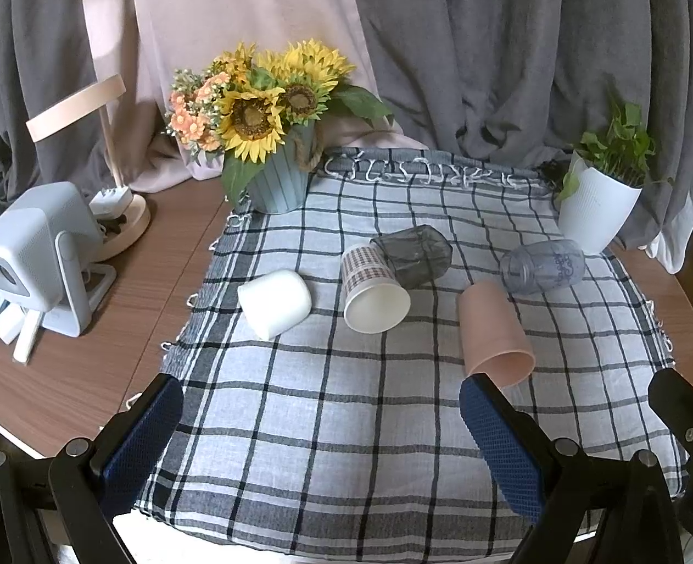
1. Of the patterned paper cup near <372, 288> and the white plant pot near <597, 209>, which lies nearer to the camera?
Going with the patterned paper cup.
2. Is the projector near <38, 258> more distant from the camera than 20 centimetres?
yes
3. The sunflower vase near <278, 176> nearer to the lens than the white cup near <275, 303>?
no
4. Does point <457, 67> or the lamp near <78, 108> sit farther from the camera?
Point <457, 67>, I'd say.
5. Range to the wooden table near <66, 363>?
Its depth is about 34.5 centimetres.
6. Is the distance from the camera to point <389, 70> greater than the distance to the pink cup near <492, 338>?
yes
